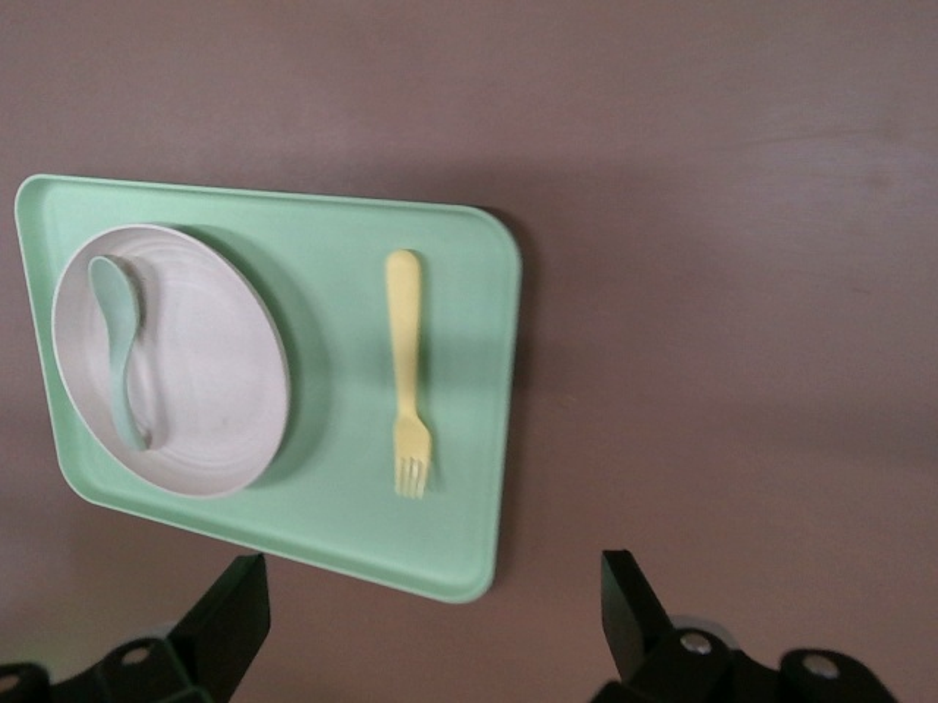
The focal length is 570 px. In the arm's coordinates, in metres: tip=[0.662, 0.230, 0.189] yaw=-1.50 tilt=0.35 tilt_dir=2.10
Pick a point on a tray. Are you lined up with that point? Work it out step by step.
Tray: pixel (469, 440)
Where the gripper would land: (550, 374)
Offset right in the image ≈ -0.049 m
Offset up in the image ≈ -0.047 m
Image right, in the arm's axes = (cos(yaw), sin(yaw)) = (cos(-1.50), sin(-1.50)) = (0.071, -0.997)
Image up, in the arm's axes = (-sin(yaw), cos(yaw)) = (0.997, 0.071)
Move = offset right × image right + offset up × image up = -0.049 × (0.071, -0.997) + (-0.047) × (0.997, 0.071) = (-0.050, 0.046) m
Target = tip + move = (0.662, 0.230) + (-0.050, 0.046) = (0.612, 0.276) m
Length of the move = √((-0.050)² + 0.046²) = 0.068 m
Lined up (within 0.02 m)? 0.068 ≥ 0.02, so no
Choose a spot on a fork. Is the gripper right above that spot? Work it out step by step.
Fork: pixel (406, 366)
Where the gripper would land: (550, 374)
Offset right in the image ≈ -0.089 m
Offset up in the image ≈ -0.001 m
Image right, in the arm's axes = (cos(yaw), sin(yaw)) = (cos(-1.50), sin(-1.50)) = (0.071, -0.997)
Image up, in the arm's axes = (-sin(yaw), cos(yaw)) = (0.997, 0.071)
Move = offset right × image right + offset up × image up = -0.089 × (0.071, -0.997) + (-0.001) × (0.997, 0.071) = (-0.007, 0.089) m
Target = tip + move = (0.662, 0.230) + (-0.007, 0.089) = (0.655, 0.319) m
Length of the move = √((-0.007)² + 0.089²) = 0.089 m
Lined up (within 0.02 m)? 0.089 ≥ 0.02, so no
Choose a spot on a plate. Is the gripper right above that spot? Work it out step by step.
Plate: pixel (205, 396)
Where the gripper would land: (550, 374)
Offset right in the image ≈ -0.250 m
Offset up in the image ≈ -0.036 m
Image right, in the arm's axes = (cos(yaw), sin(yaw)) = (cos(-1.50), sin(-1.50)) = (0.071, -0.997)
Image up, in the arm's axes = (-sin(yaw), cos(yaw)) = (0.997, 0.071)
Move = offset right × image right + offset up × image up = -0.250 × (0.071, -0.997) + (-0.036) × (0.997, 0.071) = (-0.054, 0.247) m
Target = tip + move = (0.662, 0.230) + (-0.054, 0.247) = (0.608, 0.477) m
Length of the move = √((-0.054)² + 0.247²) = 0.253 m
Lined up (within 0.02 m)? 0.253 ≥ 0.02, so no
